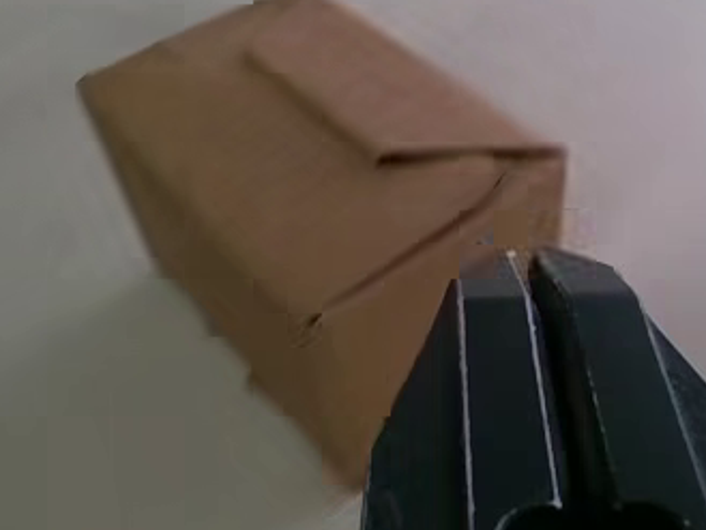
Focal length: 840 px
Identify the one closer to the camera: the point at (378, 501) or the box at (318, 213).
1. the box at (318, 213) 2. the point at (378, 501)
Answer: 2
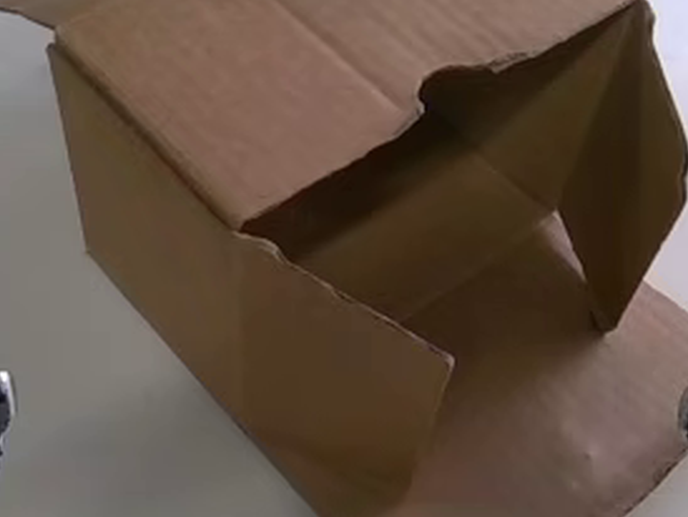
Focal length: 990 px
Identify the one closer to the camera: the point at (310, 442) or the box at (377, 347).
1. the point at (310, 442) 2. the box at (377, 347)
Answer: 2
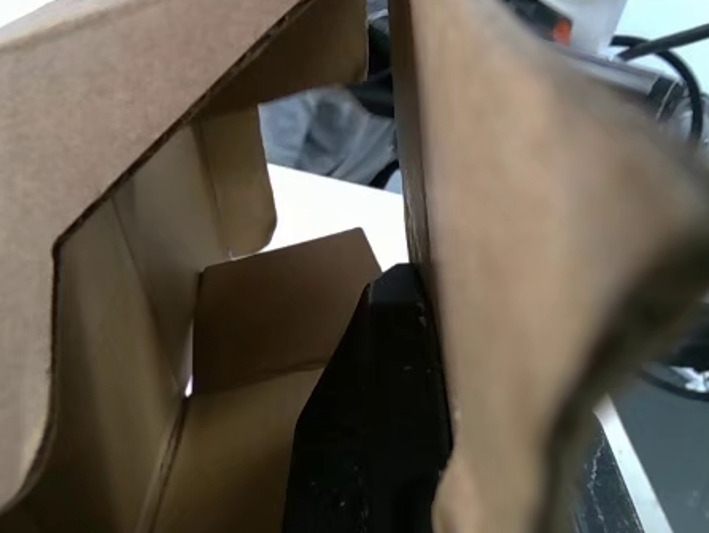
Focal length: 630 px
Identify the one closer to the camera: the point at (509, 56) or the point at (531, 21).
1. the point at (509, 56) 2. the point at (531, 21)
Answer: 1
